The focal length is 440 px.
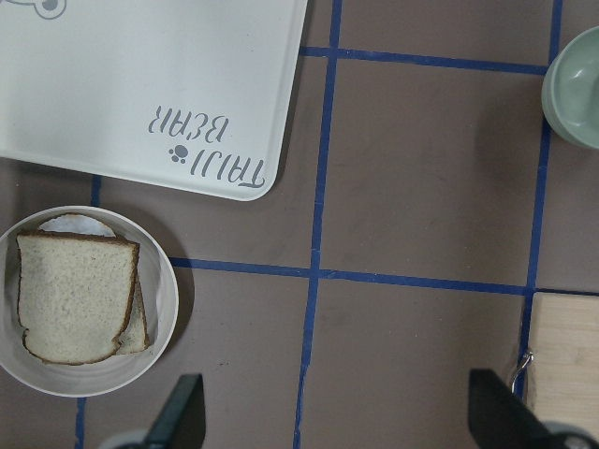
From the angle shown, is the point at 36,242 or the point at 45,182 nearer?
the point at 36,242

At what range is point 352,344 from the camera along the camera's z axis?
1.573 feet

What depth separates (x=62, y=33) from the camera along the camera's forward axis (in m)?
0.465

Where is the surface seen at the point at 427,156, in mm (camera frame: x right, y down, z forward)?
(136, -73, 470)

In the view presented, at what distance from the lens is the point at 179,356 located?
482 millimetres

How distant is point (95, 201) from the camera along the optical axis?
0.477 meters

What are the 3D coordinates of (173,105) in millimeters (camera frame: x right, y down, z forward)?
(-137, -128, 468)

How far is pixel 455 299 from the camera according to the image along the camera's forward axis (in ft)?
1.563

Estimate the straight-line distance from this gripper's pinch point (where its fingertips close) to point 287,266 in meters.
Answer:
0.318

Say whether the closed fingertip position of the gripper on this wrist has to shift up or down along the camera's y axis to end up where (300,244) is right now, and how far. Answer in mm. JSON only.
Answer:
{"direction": "up", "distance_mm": 36}

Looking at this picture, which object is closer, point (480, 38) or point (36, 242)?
point (36, 242)

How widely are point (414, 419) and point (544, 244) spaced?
0.239 metres

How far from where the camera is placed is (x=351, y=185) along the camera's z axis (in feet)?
1.549

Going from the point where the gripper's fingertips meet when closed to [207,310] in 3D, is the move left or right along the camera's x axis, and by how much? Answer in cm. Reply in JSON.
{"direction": "left", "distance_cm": 11.5}

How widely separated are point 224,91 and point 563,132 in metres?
0.347

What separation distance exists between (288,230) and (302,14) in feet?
0.756

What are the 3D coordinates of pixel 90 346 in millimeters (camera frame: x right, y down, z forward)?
(-221, 128, 455)

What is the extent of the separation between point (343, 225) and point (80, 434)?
37.6 cm

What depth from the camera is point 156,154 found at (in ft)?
1.545

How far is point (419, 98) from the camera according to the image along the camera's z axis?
18.42 inches

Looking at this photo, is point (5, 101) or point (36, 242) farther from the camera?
point (5, 101)

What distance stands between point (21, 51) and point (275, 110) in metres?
0.282

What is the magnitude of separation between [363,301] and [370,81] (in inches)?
9.38

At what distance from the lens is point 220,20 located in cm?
46.4

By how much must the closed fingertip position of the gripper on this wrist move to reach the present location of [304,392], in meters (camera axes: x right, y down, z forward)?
(-0.008, 0.128, 0.322)
